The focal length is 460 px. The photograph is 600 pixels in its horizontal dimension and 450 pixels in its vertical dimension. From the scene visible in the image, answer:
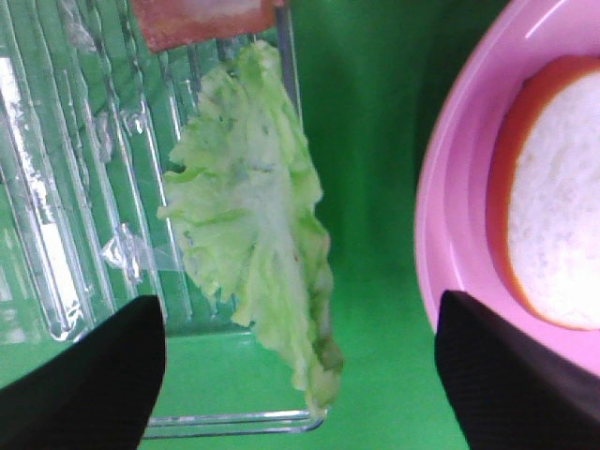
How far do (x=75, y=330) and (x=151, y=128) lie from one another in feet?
0.327

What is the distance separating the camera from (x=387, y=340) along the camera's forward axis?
19.9 centimetres

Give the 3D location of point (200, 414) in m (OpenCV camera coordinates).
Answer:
(-0.046, 0.098, 0.218)

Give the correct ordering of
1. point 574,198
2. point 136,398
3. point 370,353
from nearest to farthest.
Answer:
1. point 136,398
2. point 574,198
3. point 370,353

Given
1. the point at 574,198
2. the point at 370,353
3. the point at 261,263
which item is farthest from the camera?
the point at 370,353

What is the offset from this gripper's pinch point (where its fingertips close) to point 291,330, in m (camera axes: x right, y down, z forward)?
(-0.002, 0.013, 0.045)

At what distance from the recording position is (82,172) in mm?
184

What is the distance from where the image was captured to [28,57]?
0.566 ft

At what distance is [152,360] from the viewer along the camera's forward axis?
11.1cm

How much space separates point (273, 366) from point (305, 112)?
4.43 inches

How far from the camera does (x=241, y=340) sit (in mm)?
204

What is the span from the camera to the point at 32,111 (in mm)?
179

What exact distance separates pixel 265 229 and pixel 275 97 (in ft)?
0.243

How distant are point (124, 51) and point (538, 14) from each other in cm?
13.8

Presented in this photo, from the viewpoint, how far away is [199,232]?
0.185 meters

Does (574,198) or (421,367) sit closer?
(574,198)

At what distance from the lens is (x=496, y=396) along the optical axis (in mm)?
90

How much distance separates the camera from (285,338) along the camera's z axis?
6.70 inches

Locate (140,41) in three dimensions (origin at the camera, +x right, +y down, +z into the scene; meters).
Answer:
(-0.057, -0.059, 0.168)

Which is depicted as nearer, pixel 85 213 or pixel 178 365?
pixel 85 213

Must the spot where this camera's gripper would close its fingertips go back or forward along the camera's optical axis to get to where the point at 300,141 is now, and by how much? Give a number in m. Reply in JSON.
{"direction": "back", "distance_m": 0.020}

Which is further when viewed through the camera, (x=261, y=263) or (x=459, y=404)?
(x=261, y=263)

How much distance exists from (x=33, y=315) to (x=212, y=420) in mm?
94

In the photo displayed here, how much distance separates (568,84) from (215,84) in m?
0.116

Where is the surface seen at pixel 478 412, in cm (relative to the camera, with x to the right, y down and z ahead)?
(3.8, 4.4, 9.8)

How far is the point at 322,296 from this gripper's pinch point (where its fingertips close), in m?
0.021

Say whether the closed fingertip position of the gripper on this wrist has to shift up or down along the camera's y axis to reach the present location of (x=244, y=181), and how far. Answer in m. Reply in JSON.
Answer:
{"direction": "up", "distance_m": 0.040}
